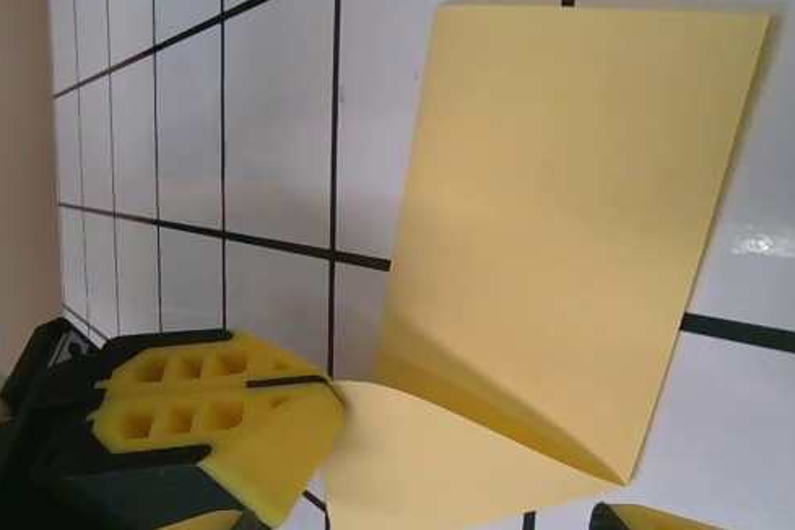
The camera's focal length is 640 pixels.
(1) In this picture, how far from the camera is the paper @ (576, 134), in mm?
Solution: 148 mm
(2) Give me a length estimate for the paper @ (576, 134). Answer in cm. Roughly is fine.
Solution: 14 cm
